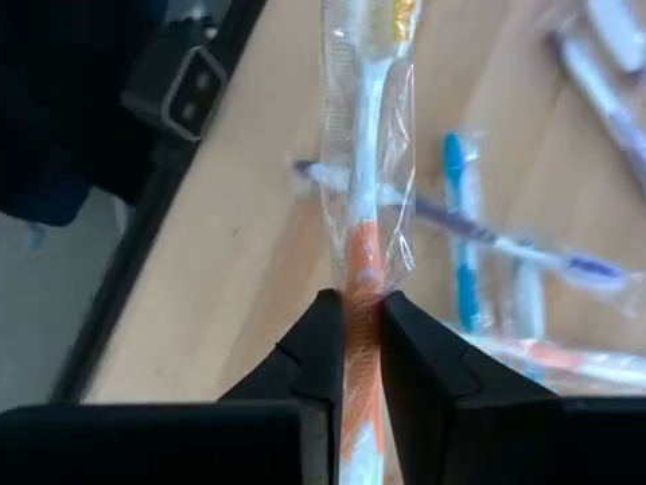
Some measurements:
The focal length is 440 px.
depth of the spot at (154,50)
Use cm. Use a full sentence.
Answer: The depth of the spot at (154,50) is 21.7 cm.
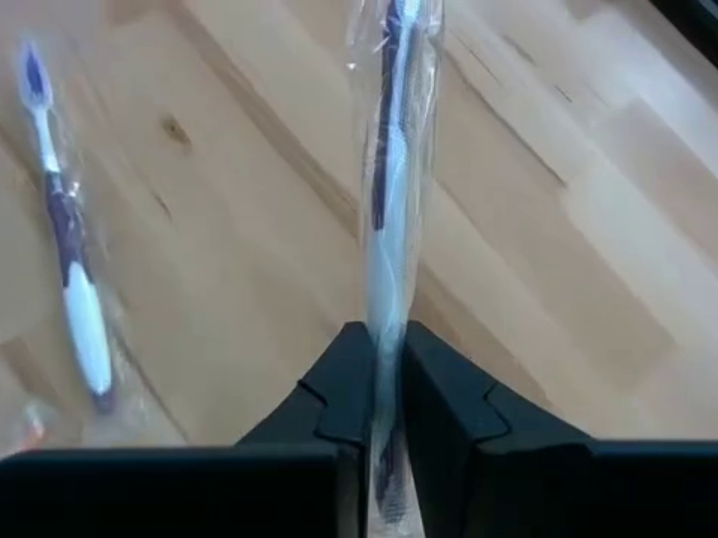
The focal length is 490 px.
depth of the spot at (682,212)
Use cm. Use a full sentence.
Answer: The depth of the spot at (682,212) is 26.8 cm.
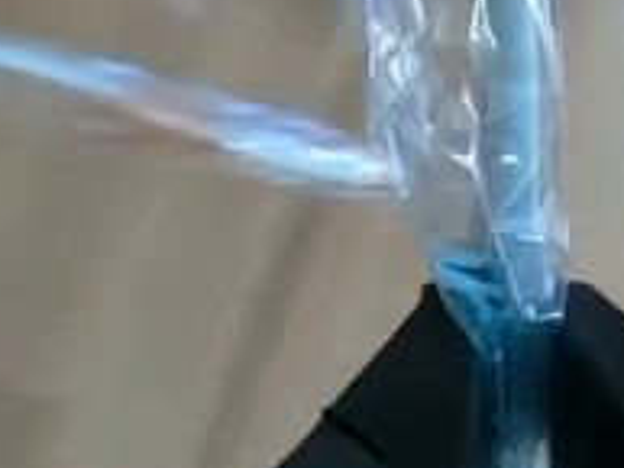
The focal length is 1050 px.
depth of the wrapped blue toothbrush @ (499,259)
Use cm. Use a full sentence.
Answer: The depth of the wrapped blue toothbrush @ (499,259) is 9.2 cm.
